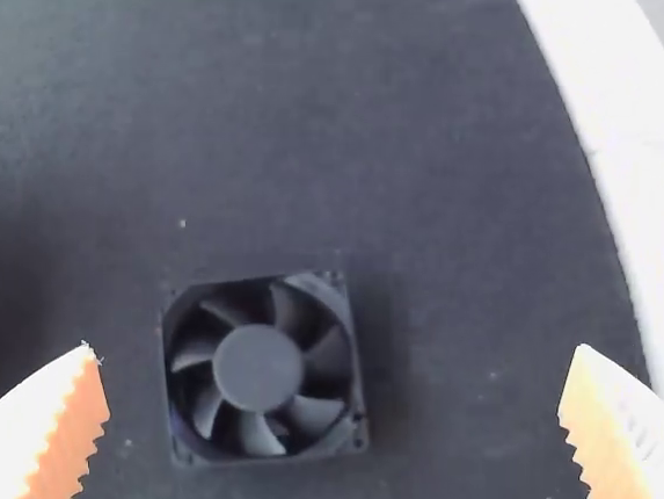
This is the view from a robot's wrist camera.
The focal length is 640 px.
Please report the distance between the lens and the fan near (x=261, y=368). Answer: I'd estimate 29.6 cm.
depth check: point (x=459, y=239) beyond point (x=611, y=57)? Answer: No
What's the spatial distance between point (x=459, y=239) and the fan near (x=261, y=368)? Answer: approx 13.5 cm
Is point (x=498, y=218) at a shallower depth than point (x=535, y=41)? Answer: Yes
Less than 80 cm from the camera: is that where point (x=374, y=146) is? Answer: Yes
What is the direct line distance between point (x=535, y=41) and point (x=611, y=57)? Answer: roughly 6.4 cm
